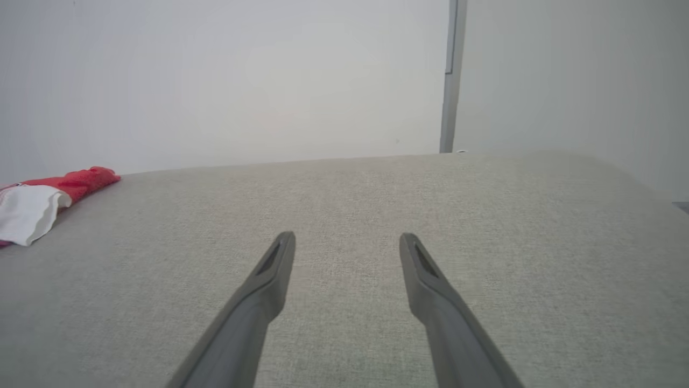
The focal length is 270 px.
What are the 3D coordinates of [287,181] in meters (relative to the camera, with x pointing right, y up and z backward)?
(-0.078, 0.015, -0.376)

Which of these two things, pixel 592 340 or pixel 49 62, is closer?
pixel 592 340

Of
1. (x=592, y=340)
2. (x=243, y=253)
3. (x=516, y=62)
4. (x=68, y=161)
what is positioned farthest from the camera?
(x=68, y=161)

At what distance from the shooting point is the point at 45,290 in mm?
253

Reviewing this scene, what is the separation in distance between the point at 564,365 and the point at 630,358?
0.042 meters

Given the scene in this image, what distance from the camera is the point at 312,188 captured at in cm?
34.9

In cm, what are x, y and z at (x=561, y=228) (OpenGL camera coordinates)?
(20.7, -3.4, -24.7)

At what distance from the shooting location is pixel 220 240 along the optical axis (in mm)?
280

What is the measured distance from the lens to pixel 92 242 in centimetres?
31.1

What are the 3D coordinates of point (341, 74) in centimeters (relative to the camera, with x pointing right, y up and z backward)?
(-0.4, 25.4, -57.2)

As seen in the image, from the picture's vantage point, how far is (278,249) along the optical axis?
0.313ft

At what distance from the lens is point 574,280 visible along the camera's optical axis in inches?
7.84

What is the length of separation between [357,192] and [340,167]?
0.086 m

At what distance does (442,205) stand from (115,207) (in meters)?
0.454

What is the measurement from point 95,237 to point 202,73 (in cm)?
43.2

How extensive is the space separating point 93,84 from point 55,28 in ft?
0.432

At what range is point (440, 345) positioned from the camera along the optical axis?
0.232 ft

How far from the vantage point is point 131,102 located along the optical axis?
0.652m

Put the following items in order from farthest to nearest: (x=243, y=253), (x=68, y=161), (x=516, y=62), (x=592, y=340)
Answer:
(x=68, y=161) > (x=516, y=62) > (x=243, y=253) > (x=592, y=340)

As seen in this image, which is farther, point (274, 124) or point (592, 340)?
point (274, 124)

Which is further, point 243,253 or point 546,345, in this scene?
point 243,253

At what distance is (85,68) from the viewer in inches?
24.13

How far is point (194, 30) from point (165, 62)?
0.108 metres
